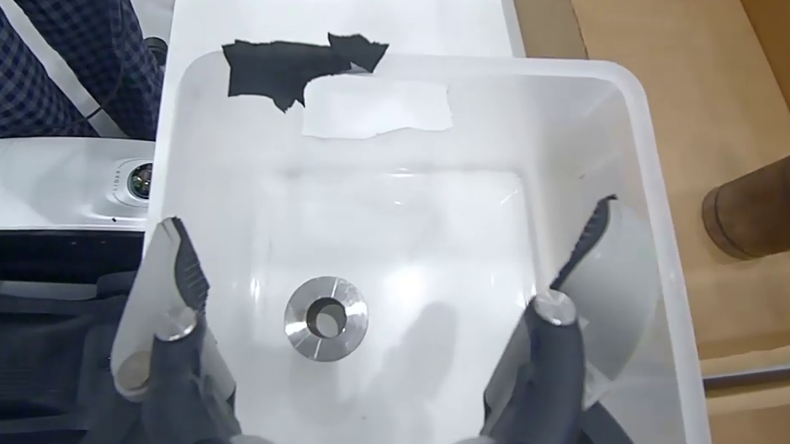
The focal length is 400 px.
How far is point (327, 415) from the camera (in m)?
0.22
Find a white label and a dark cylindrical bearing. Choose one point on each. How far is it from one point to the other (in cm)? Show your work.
White label: pixel (379, 106), depth ≈ 19.6 cm
Dark cylindrical bearing: pixel (788, 213), depth ≈ 19.7 cm
Offset across the image ≈ 22.5 cm
Depth offset = 19.7 - 19.6 = 0.1 cm
Straight-line distance = sqrt(offset across the image^2 + depth offset^2) = sqrt(22.5^2 + 0.1^2) = 22.5 cm
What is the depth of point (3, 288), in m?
0.55
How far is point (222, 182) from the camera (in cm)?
24.5
